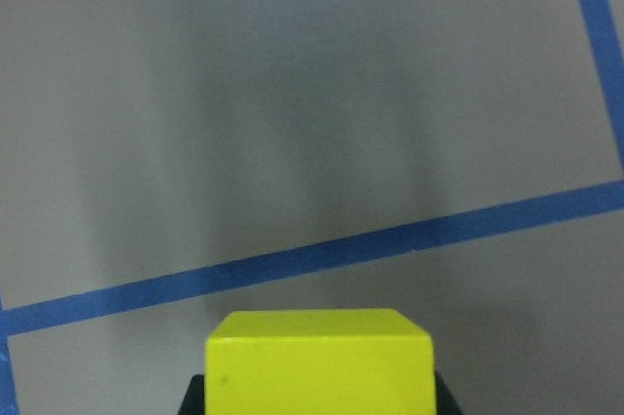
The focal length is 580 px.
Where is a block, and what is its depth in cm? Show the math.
Position in the image: (321, 395)
Edges: (206, 400), (435, 400)
Size in pixels = 435 - 206 = 229 px
Actual size: about 5.3 cm
Depth = focal length * actual size / size in pixels = 580 * 5.3 / 229 = 13.4 cm
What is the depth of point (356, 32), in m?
0.22
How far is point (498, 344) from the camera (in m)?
0.21
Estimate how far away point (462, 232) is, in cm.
21.2
